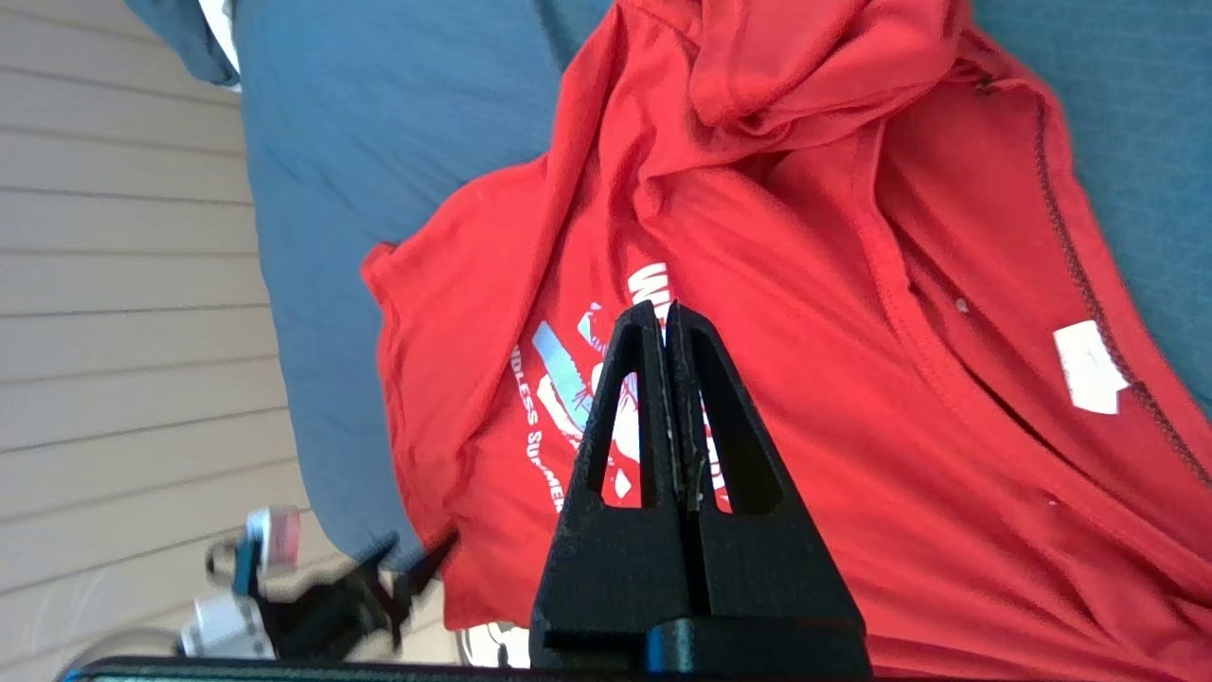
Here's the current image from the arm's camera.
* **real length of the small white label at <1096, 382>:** 32 mm
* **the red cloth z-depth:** 267 mm
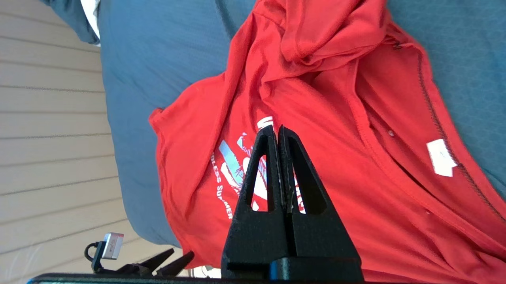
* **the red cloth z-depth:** 277 mm
